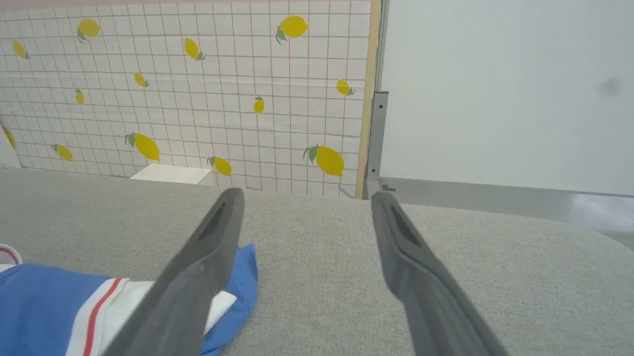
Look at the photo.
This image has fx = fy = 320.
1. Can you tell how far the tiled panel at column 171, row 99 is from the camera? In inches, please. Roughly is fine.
37
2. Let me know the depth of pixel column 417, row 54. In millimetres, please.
953
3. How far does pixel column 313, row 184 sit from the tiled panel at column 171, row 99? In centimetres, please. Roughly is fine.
49
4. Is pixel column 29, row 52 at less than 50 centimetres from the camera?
Nope.
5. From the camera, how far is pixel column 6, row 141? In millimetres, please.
1095
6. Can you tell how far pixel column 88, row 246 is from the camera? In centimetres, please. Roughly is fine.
32
